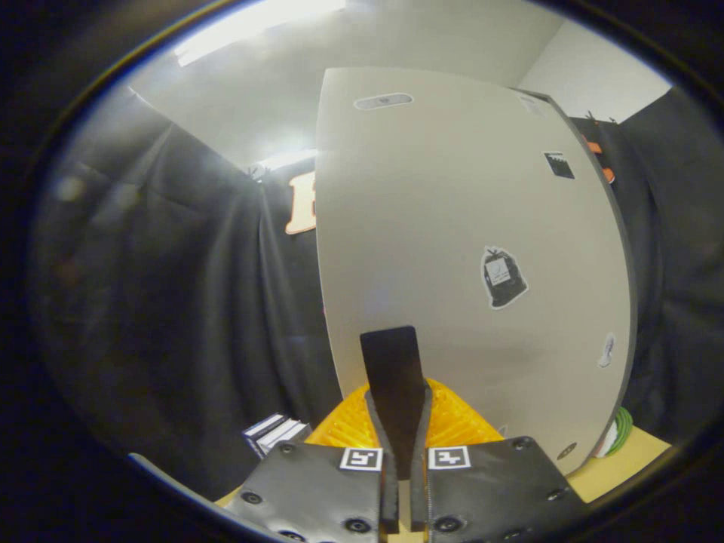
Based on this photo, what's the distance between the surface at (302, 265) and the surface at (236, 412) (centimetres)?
around 62.8 centimetres
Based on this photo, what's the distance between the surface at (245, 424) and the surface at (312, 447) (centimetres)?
around 79.0 centimetres
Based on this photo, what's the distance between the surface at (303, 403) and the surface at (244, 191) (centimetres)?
around 98.8 centimetres
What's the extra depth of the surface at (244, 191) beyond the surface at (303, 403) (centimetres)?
around 16.6 centimetres
